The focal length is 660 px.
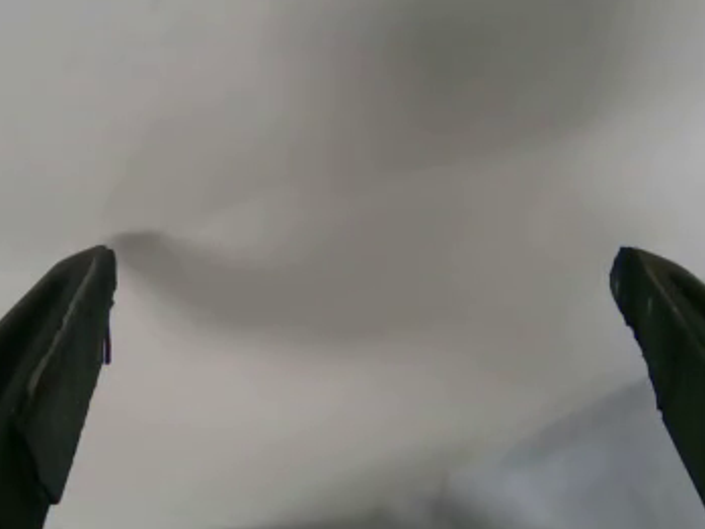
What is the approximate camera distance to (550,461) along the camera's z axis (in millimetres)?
673

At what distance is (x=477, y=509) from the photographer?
0.689 m

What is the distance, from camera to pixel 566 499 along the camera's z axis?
65.6 centimetres

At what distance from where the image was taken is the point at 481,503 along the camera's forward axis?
0.690 metres

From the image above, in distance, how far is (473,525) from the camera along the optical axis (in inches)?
26.95
